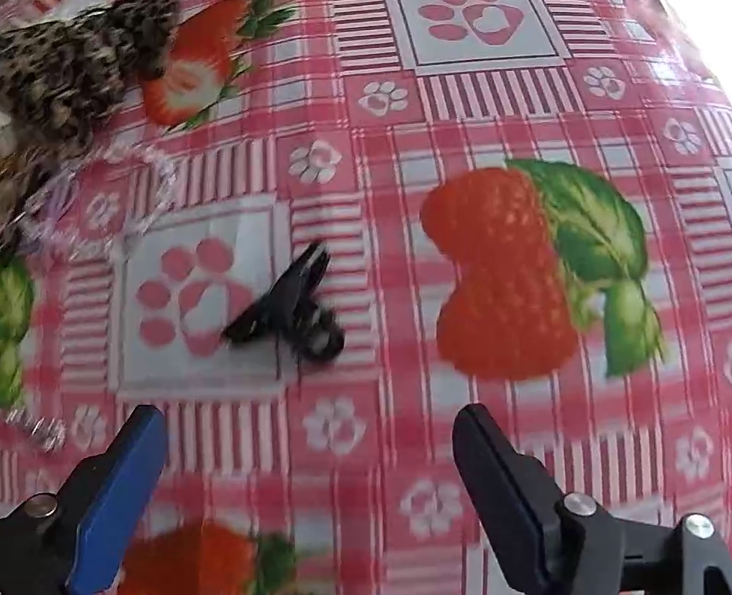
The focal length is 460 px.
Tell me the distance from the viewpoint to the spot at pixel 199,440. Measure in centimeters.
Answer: 14.5
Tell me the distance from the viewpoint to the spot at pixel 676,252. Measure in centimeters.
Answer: 14.6
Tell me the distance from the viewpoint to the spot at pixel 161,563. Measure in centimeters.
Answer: 13.4
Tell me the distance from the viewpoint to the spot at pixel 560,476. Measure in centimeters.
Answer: 13.2
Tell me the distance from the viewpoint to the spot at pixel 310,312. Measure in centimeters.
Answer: 14.4
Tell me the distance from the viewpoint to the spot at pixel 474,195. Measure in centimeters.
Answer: 15.9
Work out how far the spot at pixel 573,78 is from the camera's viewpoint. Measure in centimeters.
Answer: 16.8
